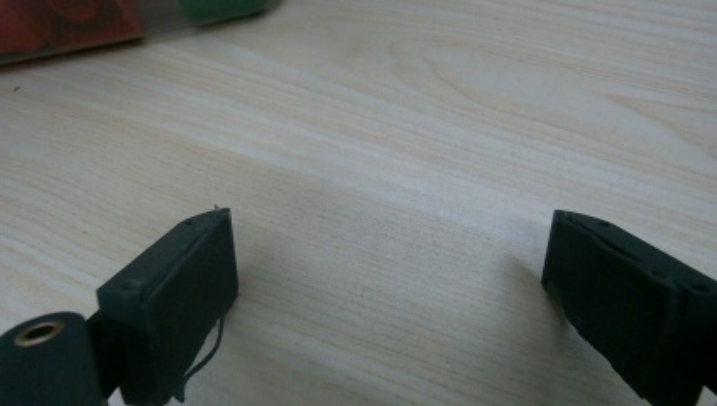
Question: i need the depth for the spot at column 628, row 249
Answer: 6.9 cm

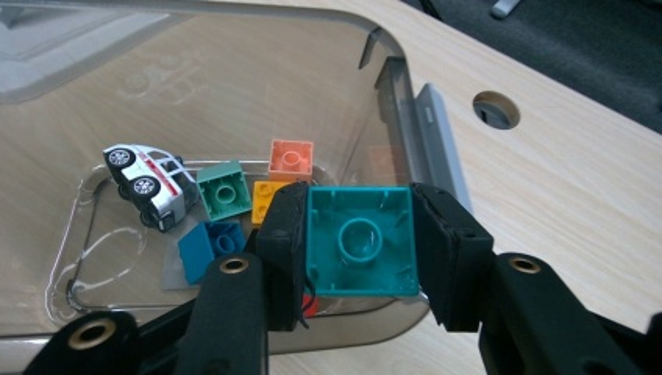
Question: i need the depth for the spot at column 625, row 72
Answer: 137.0 cm

